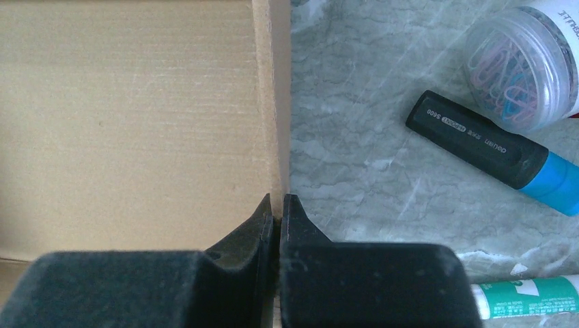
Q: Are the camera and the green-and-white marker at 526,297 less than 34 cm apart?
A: yes
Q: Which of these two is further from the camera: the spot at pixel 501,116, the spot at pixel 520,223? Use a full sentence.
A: Of the spot at pixel 501,116 and the spot at pixel 520,223, the more distant from the viewpoint is the spot at pixel 520,223.
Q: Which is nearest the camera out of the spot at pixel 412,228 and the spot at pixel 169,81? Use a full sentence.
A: Of the spot at pixel 169,81 and the spot at pixel 412,228, the one nearer the lens is the spot at pixel 169,81.
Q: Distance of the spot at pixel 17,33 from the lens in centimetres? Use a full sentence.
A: The depth at the spot at pixel 17,33 is 17.1 cm.
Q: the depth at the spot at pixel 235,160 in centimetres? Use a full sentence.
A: The distance from the camera to the spot at pixel 235,160 comes out to 17.2 cm.
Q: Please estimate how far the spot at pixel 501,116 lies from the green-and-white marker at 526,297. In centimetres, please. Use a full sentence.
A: Measured in 3D, the distance from the spot at pixel 501,116 to the green-and-white marker at 526,297 is 10.6 cm.
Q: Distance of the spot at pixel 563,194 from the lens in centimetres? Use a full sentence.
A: From where the picture was taken, the spot at pixel 563,194 is about 16.0 cm away.
